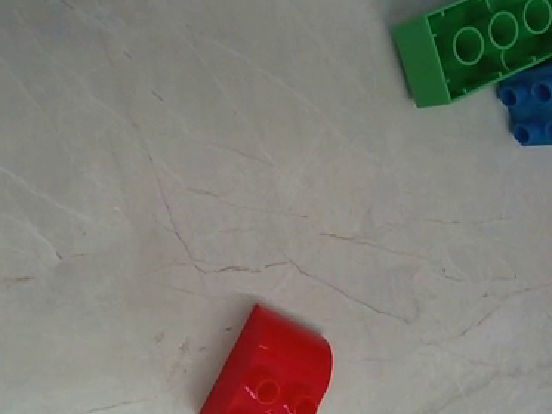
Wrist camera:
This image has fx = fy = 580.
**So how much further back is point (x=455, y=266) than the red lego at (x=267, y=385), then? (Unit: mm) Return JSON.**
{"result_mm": 52}

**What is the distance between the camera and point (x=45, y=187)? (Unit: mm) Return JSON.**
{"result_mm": 181}

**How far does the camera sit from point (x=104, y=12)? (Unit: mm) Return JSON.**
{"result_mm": 186}

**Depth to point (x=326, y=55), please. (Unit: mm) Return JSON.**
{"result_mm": 217}

